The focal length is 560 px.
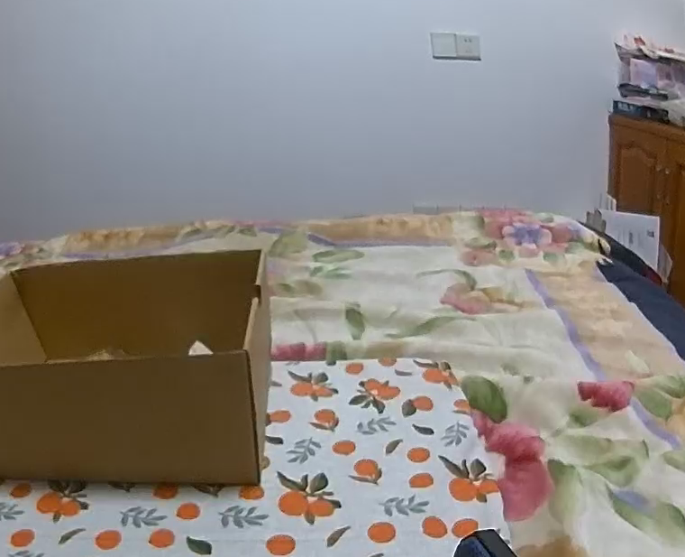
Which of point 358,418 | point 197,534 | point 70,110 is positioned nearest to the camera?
point 197,534

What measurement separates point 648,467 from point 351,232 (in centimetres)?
76.2

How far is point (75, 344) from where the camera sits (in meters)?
0.611

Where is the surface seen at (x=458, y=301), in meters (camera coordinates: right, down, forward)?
(0.179, 0.031, 0.845)

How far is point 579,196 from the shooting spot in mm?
1998

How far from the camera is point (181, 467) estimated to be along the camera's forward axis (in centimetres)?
41.1

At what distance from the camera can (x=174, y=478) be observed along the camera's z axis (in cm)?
41.4

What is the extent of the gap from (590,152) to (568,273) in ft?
4.009

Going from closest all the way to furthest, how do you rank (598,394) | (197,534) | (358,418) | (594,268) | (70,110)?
(197,534), (358,418), (598,394), (594,268), (70,110)

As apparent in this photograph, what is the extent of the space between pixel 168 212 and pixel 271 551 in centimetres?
175.4

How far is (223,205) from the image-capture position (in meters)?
1.957

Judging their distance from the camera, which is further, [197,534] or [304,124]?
[304,124]

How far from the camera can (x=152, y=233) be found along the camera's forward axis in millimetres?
1151

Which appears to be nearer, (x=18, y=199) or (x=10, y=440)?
(x=10, y=440)

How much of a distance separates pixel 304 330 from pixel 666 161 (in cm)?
143.9

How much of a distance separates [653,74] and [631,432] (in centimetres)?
158.3

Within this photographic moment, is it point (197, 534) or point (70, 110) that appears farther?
point (70, 110)

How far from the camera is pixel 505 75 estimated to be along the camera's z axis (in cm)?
184.3

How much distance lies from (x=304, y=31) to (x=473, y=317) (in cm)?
136.7

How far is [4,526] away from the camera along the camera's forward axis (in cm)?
35.4

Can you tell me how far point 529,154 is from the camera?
76.58 inches

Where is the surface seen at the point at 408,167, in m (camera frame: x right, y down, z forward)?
(0.244, -0.396, 1.955)

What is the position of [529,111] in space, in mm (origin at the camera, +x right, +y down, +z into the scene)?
(697, -615, 1889)
